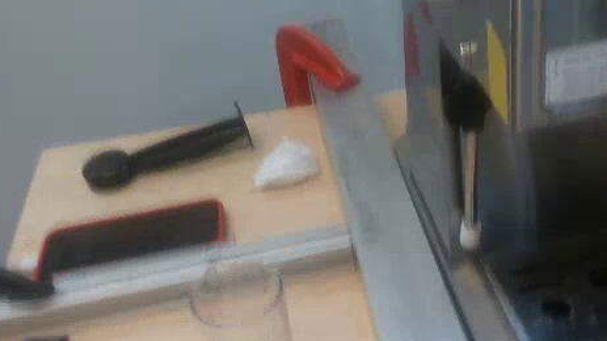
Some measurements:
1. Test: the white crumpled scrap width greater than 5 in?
nope
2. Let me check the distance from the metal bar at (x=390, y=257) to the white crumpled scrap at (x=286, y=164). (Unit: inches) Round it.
approx 8 in
